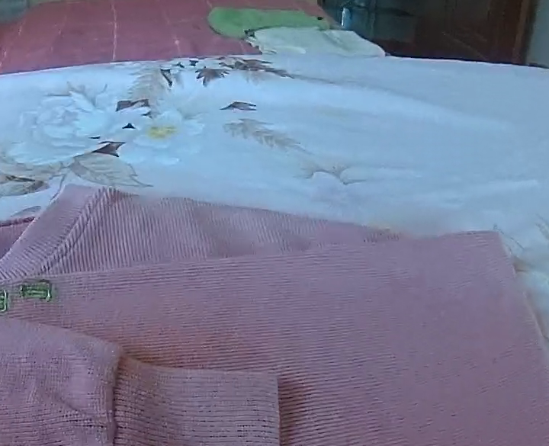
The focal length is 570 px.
Prompt: Checking: how far is point (x=181, y=130) from my camera right now?
Response: 34.4 centimeters

Prompt: which one closer to camera, point (x=473, y=236) or point (x=528, y=148)?
Response: Point (x=473, y=236)

Prompt: How far is point (x=473, y=236) from point (x=274, y=4)?
Response: 168.4 centimeters

Prompt: How long would a straight line from point (x=399, y=421) to point (x=390, y=10) be?
Response: 449.4 centimeters

Prompt: Guess how far point (x=390, y=10) is from the lens.
Response: 421.6 centimeters

Prompt: How much distance separates the camera from point (x=274, y=4)?
Response: 177.4 centimeters

